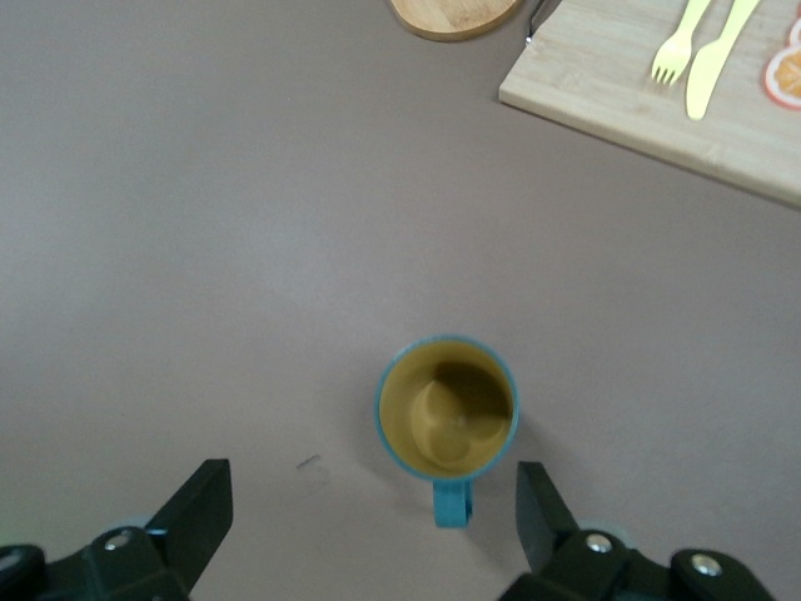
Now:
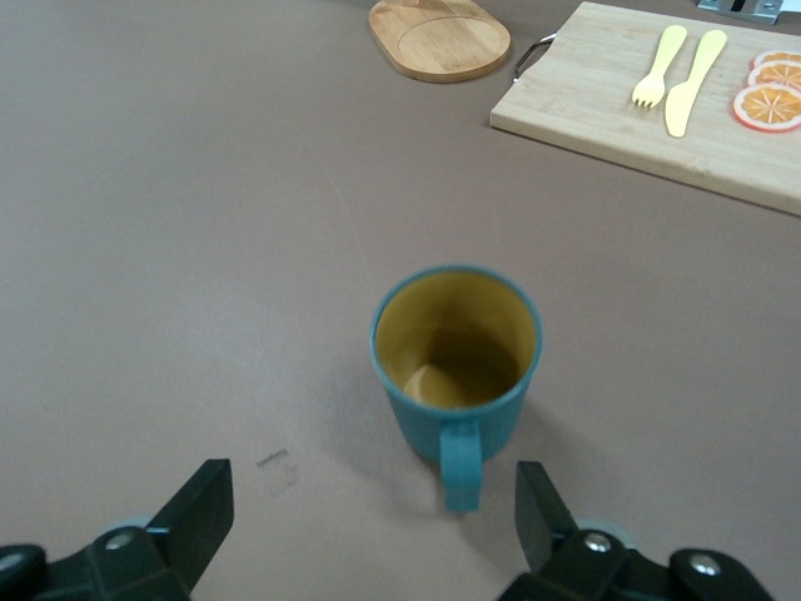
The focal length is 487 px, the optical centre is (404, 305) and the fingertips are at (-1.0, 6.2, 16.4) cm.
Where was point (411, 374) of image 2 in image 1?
[417, 395]
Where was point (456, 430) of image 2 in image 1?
[445, 489]
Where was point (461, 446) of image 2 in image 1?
[449, 500]
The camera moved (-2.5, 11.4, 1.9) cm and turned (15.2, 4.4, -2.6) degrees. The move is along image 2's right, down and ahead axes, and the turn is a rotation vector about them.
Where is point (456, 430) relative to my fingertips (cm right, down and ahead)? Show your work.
Match in image 1: (445, 489)
Lens distortion: small
With the camera's turn undone = (445, 489) rotated by (-15.2, -4.4, 2.6) degrees = (398, 658)
Disparity in y = 658 - 430 = 228 px
Pixels from centre = 658 - 305 = 353 px
Depth = (focal length * move down - pixels from centre * move ahead) / disparity = (487 * 11.4 - 353 * 1.9) / 228 = (5551.8 - 670.7) / 228 = 4881.1 / 228 = 21.4 cm
Right of the camera = (x - centre x) * depth / focal length = (456 - 404) * 21.4 / 487 = 2.3 cm
Down from the camera = (y - centre y) * depth / focal length = (430 - 305) * 21.4 / 487 = 5.5 cm
From the fingertips = (right, down, depth) - fingertips = (2.3, 5.5, 21.4) - (-1.0, 6.2, 16.4) = (3.3, -0.7, 5.0) cm
Between the fingers? no
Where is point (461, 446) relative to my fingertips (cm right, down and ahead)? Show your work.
Match in image 1: (449, 500)
Lens distortion: small
With the camera's turn undone = (449, 500) rotated by (-15.2, -4.4, 2.6) degrees = (402, 672)
Disparity in y = 672 - 446 = 226 px
Pixels from centre = 672 - 305 = 367 px
Depth = (focal length * move down - pixels from centre * move ahead) / disparity = (487 * 11.4 - 367 * 1.9) / 226 = (5551.8 - 697.3) / 226 = 4854.5 / 226 = 21.5 cm
Right of the camera = (x - centre x) * depth / focal length = (461 - 404) * 21.5 / 487 = 2.5 cm
Down from the camera = (y - centre y) * depth / focal length = (446 - 305) * 21.5 / 487 = 6.2 cm
From the fingertips = (right, down, depth) - fingertips = (2.5, 6.2, 21.5) - (-1.0, 6.2, 16.4) = (3.5, 0.0, 5.1) cm
Between the fingers? no
